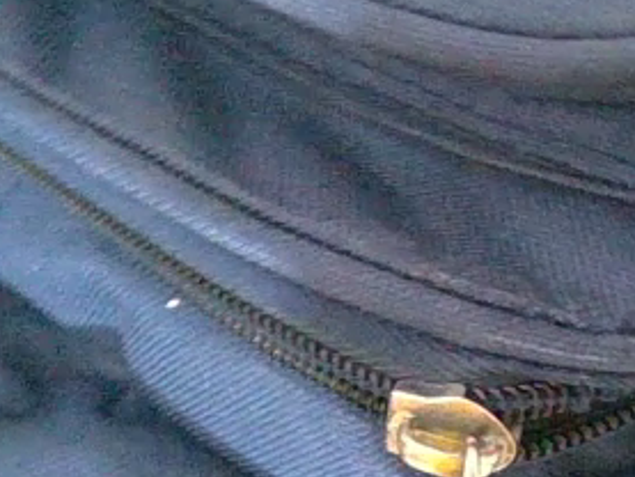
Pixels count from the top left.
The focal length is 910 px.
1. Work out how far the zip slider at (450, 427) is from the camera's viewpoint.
105 mm
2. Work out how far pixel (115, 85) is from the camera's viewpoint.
135 mm
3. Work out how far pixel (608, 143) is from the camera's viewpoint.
110 mm
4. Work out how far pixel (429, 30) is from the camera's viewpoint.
114 mm
